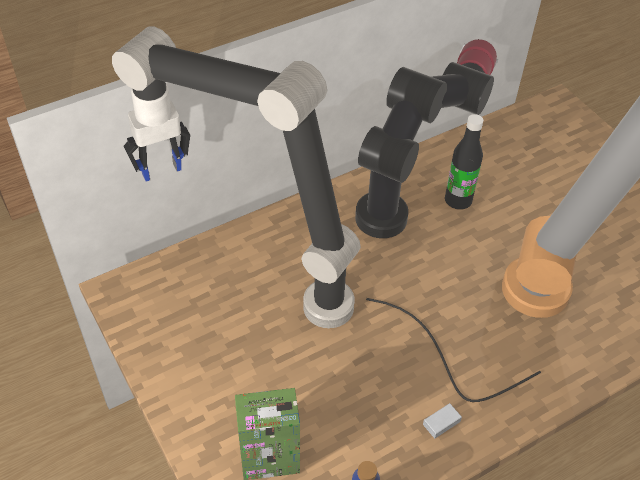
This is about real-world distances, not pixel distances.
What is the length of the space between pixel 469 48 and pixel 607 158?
605 mm

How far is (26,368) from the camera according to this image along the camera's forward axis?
2406 millimetres

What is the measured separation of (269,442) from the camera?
53.06 inches

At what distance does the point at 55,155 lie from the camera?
5.339 feet

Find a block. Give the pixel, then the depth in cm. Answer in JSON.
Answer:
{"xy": [442, 420], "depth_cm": 149.9}

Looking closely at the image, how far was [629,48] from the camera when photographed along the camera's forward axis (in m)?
3.376

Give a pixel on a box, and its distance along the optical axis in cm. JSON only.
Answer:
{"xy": [268, 433], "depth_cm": 132.4}

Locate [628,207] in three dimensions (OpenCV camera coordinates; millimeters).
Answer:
(664, -70, 1853)

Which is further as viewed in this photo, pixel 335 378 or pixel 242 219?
pixel 242 219

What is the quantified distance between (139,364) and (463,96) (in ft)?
2.693

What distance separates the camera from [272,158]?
6.437 ft

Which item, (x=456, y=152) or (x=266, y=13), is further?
(x=266, y=13)

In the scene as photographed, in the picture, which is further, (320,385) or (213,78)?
(320,385)

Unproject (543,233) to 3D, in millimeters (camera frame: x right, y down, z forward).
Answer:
(405, -12, 1561)

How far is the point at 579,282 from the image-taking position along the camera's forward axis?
172.2cm

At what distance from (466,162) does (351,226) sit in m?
0.271

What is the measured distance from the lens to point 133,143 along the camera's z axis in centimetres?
156.6

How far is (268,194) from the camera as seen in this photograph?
2045mm

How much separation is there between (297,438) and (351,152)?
0.922m
